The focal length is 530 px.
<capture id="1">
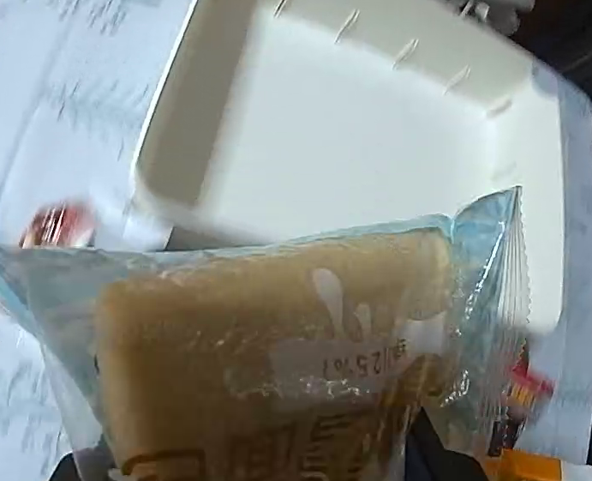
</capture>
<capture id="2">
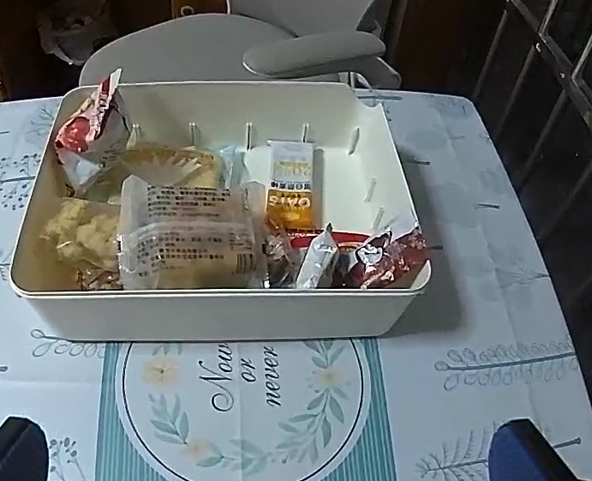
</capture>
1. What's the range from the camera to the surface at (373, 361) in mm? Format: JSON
{"answer_mm": 431}
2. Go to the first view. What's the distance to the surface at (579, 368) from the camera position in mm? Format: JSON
{"answer_mm": 460}
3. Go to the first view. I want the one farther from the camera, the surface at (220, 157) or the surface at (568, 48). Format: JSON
{"answer": "surface at (568, 48)"}
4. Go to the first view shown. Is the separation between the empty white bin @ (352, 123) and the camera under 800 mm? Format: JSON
{"answer": true}
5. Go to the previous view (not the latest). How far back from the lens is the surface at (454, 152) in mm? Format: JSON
{"answer_mm": 479}
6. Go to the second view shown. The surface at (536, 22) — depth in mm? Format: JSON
{"answer_mm": 786}
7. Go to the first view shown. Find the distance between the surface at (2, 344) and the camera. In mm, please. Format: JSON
{"answer_mm": 309}
